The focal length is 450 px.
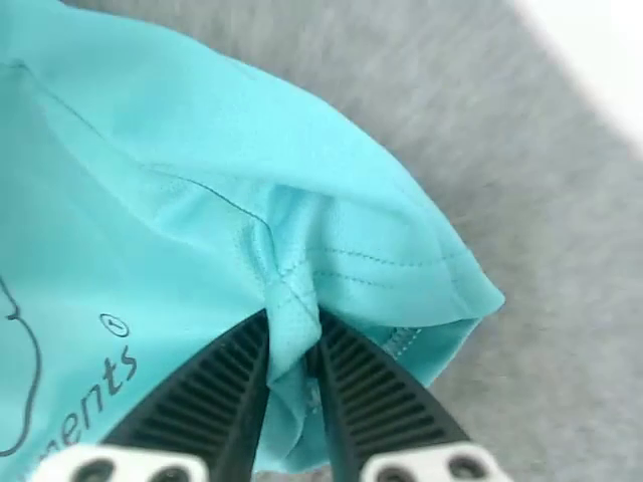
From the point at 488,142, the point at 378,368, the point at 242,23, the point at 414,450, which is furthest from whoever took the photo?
the point at 488,142

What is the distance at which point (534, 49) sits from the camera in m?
0.286

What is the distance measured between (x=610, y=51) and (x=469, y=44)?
101mm

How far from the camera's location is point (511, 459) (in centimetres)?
28.8

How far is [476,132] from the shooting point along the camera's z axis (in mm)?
278

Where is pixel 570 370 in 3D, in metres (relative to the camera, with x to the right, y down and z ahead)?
(0.157, 0.084, 0.298)

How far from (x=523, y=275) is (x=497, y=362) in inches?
2.24

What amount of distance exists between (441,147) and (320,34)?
95 millimetres

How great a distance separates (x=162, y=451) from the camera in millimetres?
77

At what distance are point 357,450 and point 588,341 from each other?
0.902 feet

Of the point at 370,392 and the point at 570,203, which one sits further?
the point at 570,203

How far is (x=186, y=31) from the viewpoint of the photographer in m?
0.235

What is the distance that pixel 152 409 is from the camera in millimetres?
88

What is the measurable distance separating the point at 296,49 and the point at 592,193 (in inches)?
8.30

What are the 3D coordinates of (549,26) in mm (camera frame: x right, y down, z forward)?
(138, -136, 287)

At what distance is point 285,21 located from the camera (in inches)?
9.72

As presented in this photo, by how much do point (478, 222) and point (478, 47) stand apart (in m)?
0.106

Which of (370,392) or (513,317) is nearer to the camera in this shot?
(370,392)

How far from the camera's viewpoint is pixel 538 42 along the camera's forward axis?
28.6 cm

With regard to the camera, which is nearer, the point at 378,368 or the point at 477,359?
the point at 378,368

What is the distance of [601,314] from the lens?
303mm

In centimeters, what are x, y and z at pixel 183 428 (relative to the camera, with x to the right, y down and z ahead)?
(-2.7, 3.5, 8.4)

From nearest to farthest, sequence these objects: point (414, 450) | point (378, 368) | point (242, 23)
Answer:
point (414, 450) < point (378, 368) < point (242, 23)
